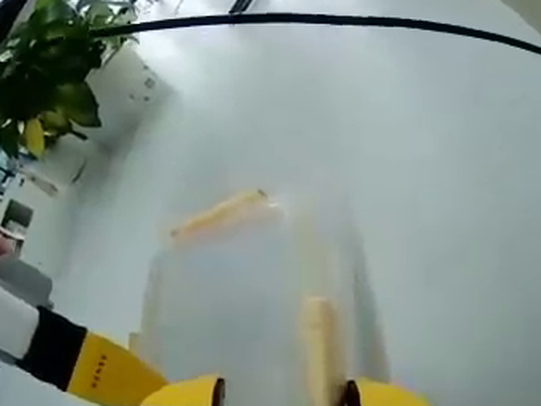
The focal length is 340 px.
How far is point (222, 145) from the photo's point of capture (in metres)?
0.345

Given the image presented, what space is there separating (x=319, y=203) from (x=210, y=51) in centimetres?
40.6

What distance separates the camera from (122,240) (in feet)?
1.278

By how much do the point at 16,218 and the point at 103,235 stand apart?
2.997m

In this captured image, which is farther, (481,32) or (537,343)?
(481,32)

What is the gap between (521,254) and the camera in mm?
138

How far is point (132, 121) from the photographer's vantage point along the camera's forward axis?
56.0cm

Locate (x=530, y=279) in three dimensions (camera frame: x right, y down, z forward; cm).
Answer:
(13.1, 3.7, 12.9)

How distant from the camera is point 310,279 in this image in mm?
208

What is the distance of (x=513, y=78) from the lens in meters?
0.181

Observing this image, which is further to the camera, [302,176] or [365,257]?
[302,176]

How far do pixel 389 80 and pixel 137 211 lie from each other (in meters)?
0.321

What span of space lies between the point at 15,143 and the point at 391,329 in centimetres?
66.0

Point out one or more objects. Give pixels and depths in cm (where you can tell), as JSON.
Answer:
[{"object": "black cable", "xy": [419, 26]}, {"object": "clear plastic food container", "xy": [254, 341]}, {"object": "green plant", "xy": [46, 64], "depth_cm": 40.5}, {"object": "white table", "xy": [498, 199], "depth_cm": 15.8}, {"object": "yellow latch", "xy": [221, 214]}]

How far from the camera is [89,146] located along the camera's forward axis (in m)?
0.664

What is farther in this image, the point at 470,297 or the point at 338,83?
the point at 338,83

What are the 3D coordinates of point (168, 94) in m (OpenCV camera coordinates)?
(-0.172, -0.185, 0.531)

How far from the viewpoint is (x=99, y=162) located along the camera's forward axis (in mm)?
609
